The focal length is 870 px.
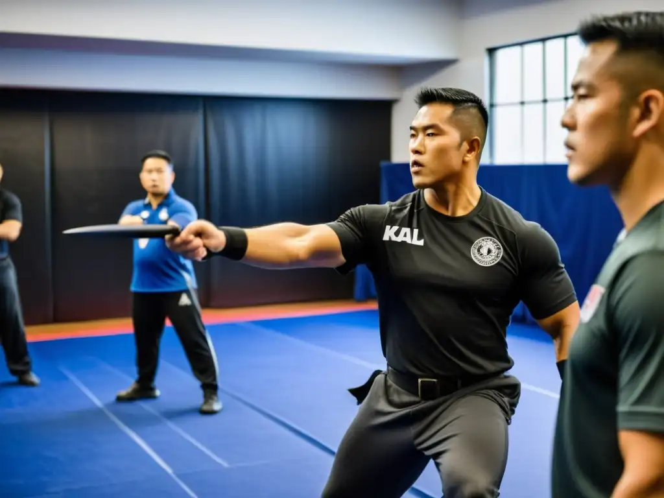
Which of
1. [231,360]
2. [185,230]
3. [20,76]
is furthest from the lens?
[20,76]

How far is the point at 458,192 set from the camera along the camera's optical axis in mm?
3172

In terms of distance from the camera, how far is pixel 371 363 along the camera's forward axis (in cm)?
751

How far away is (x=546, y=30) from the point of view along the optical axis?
30.6ft

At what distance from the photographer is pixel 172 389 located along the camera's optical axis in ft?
21.7

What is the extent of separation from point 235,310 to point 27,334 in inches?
101

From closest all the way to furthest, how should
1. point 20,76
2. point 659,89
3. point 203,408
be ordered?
point 659,89 → point 203,408 → point 20,76

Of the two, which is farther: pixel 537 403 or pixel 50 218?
pixel 50 218

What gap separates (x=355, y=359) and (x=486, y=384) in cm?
469

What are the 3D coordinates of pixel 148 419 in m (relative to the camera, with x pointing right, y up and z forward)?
(-1.23, -1.14, 5.80)

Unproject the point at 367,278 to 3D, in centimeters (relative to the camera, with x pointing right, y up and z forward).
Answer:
(46, -38, 1111)

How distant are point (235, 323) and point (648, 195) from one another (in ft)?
27.5

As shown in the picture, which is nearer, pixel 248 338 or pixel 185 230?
pixel 185 230

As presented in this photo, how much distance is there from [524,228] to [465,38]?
7.82 meters

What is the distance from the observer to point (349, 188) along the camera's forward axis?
11305 mm

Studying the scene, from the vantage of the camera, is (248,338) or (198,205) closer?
(248,338)

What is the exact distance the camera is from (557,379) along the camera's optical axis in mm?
6871

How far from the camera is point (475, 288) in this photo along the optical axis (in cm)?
302

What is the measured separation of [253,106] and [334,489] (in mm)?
8225

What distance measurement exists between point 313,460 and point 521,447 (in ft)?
4.02

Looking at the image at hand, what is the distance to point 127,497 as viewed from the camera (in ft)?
14.2

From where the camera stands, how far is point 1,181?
9.53 metres

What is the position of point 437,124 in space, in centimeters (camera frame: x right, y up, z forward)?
(39, 46, 321)
